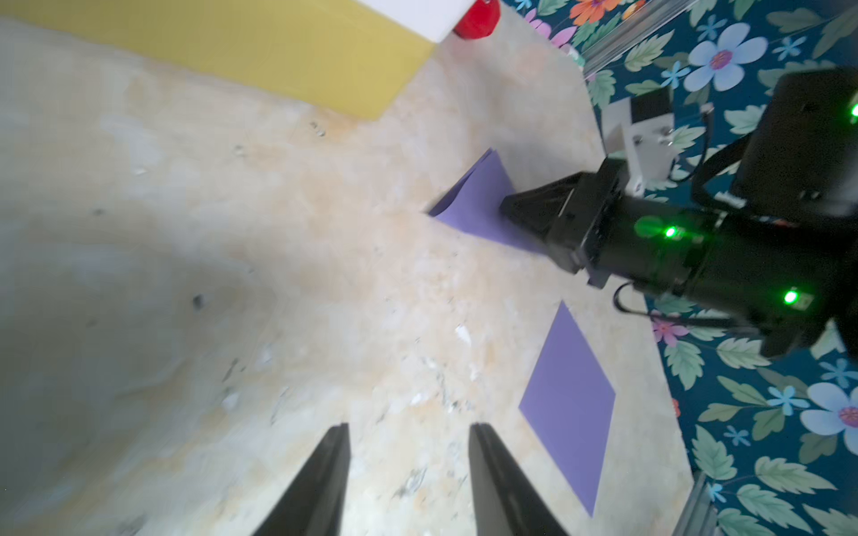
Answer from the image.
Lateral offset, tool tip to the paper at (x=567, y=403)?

right 0.159 metres

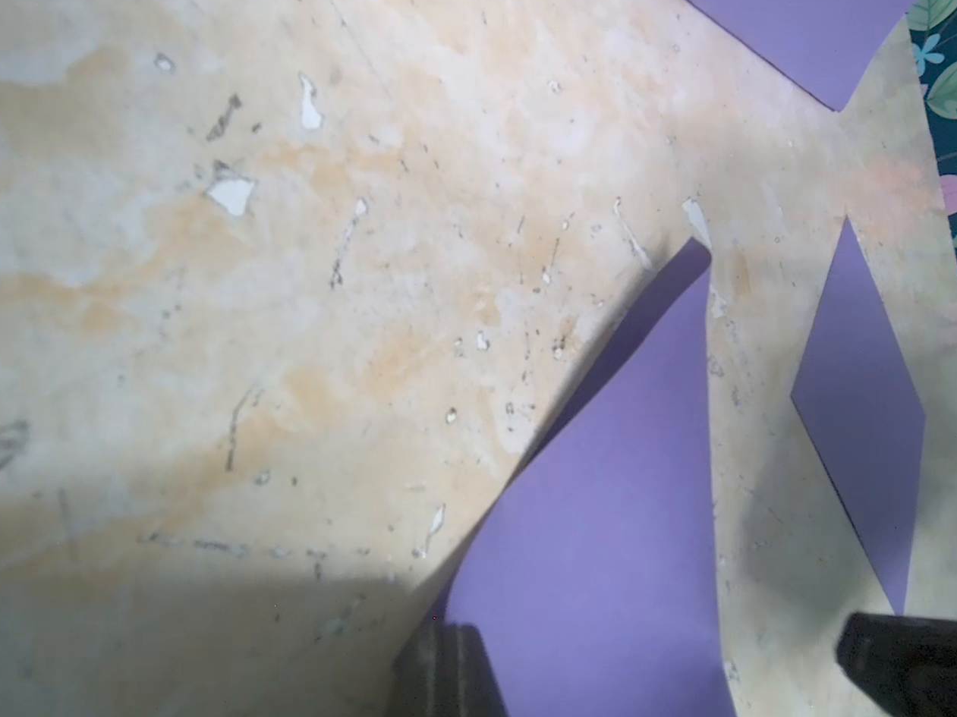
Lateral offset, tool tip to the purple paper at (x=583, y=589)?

right 0.028 metres

